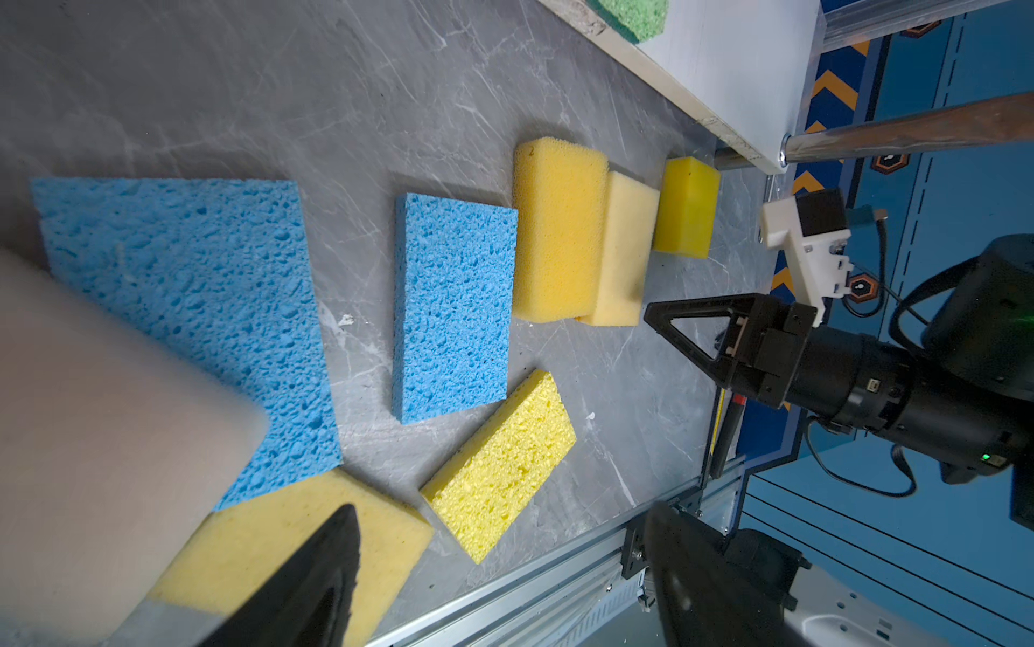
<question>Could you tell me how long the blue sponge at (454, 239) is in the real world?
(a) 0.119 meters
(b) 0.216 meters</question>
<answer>a</answer>
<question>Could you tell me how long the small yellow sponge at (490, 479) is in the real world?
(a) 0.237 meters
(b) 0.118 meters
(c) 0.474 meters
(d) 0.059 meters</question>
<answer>b</answer>
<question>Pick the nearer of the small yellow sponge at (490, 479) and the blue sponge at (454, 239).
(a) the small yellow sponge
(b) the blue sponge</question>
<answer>b</answer>
